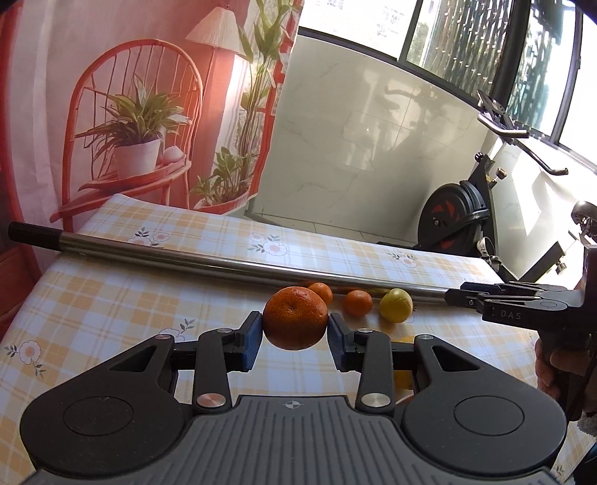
<question>From the camera's view, which side of the green-yellow fruit at (x=396, y=303) should you push, left or right, to slide it away from the mandarin at (x=295, y=315)?
[A] left
[B] right</question>
<answer>A</answer>
<question>To pass between the mandarin at (x=295, y=315) and the green-yellow fruit at (x=396, y=303) without going around either, which side of the green-yellow fruit at (x=396, y=303) should the fingers skim past, right or left?
[A] right
[B] left</question>
<answer>B</answer>
